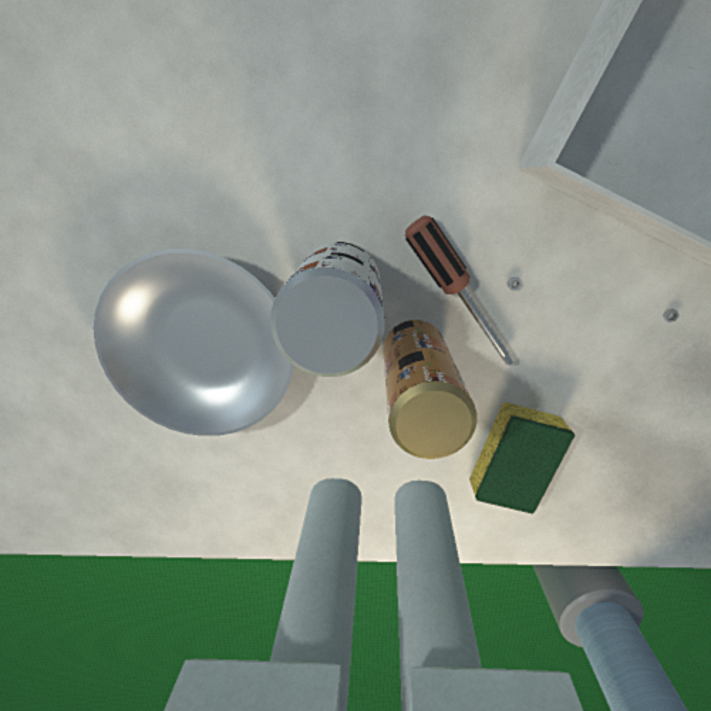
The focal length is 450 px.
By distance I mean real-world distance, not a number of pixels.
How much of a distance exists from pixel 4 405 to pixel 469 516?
1.490 ft

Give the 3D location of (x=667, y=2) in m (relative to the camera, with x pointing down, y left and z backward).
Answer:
(-0.232, -0.206, -0.295)

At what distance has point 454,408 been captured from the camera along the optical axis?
10.25 inches

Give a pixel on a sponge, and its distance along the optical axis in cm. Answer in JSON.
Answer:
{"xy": [519, 458], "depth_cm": 38.8}

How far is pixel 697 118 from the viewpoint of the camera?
31.8 cm

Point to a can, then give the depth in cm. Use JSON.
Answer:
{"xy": [330, 312], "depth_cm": 25.4}

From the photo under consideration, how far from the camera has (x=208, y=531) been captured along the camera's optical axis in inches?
18.44

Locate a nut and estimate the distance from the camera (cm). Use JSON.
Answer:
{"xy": [674, 314], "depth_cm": 37.0}

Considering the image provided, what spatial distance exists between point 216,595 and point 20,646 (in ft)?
2.251

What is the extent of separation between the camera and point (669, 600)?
1.304 metres

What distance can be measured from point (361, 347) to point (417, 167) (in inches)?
6.39

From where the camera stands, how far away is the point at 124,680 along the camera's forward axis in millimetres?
1490

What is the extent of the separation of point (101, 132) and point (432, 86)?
242 mm

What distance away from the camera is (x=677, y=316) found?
36.7 cm

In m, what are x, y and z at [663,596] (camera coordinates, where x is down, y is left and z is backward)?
(0.719, -0.919, -1.299)

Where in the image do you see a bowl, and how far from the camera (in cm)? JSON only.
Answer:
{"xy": [191, 343], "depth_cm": 39.0}

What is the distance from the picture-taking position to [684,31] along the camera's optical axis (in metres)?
0.301

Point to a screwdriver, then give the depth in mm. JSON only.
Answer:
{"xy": [450, 272], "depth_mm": 341}

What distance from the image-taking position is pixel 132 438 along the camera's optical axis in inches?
16.96
